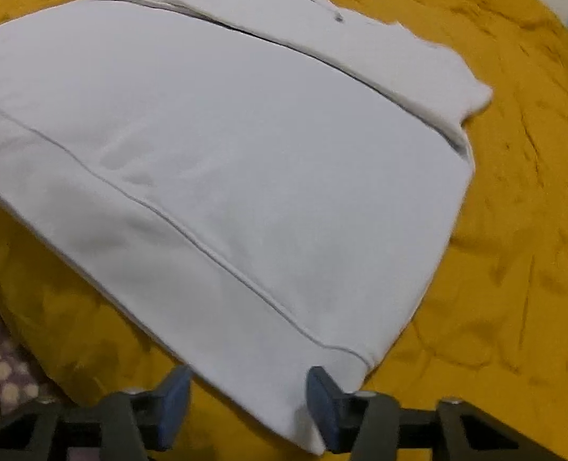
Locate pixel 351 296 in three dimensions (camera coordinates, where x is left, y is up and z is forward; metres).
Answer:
(-0.034, -0.033, 0.200)

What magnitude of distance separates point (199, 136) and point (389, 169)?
136 millimetres

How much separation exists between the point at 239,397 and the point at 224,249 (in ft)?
0.238

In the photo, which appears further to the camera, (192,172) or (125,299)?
(192,172)

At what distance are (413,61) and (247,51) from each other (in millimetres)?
249

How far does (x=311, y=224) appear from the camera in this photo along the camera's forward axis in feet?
0.735

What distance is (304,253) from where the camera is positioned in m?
0.209

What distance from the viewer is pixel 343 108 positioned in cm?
34.1

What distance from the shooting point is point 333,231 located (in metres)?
0.225

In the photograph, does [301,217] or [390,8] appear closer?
[301,217]

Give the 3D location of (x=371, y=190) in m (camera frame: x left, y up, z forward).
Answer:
(-0.058, 0.027, 0.261)

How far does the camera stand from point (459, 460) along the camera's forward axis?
59 mm

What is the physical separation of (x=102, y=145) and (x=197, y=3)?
0.346m

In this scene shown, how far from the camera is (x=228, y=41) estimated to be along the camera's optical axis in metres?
0.386

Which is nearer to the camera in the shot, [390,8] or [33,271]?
[33,271]

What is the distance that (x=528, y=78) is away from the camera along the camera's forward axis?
681mm

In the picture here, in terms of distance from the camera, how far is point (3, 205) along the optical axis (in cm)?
19.1

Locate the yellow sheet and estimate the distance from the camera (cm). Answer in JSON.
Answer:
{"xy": [547, 242], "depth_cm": 30.5}
